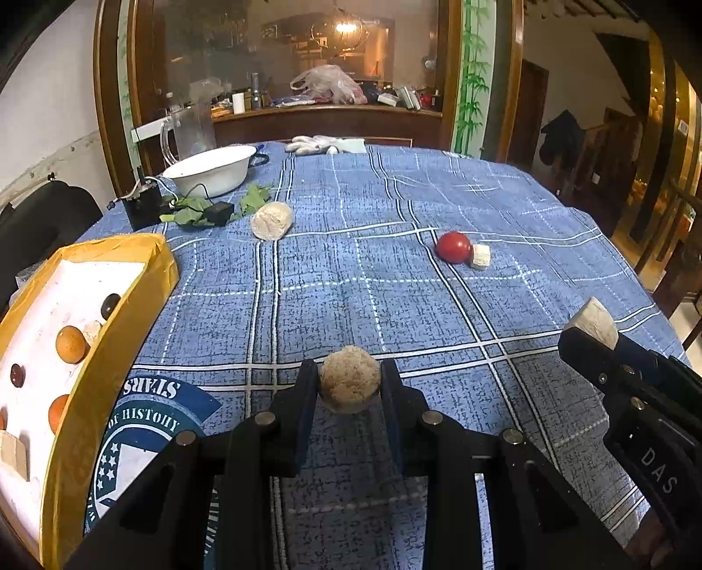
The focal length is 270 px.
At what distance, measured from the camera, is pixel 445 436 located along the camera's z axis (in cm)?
6.6

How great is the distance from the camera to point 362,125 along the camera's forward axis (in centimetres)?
72.3

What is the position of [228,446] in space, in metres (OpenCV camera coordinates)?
(-0.036, 0.045, 0.067)

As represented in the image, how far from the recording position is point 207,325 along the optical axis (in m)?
0.167

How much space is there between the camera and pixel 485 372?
147 mm

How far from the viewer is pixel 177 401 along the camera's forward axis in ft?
0.412

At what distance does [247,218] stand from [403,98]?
72.0 centimetres

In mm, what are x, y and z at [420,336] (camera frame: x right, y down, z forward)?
(46, 25, 168)

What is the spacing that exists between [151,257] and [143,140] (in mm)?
1035

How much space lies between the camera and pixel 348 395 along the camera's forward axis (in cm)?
10.1

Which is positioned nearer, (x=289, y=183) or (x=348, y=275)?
(x=348, y=275)

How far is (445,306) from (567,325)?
9.5cm

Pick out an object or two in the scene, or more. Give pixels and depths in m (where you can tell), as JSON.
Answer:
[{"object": "white chunk", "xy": [481, 255], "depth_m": 0.209}, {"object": "yellow box", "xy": [110, 333]}, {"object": "white bowl", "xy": [211, 171], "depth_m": 0.282}, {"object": "red tomato", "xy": [454, 247], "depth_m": 0.216}, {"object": "round tan fruit", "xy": [350, 385], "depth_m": 0.103}, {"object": "clear jug", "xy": [187, 132]}]

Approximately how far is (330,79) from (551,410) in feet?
3.100

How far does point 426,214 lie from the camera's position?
0.291m

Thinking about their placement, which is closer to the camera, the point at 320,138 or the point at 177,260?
the point at 177,260

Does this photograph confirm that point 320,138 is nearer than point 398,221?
No

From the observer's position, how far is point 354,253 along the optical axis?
22.7 centimetres
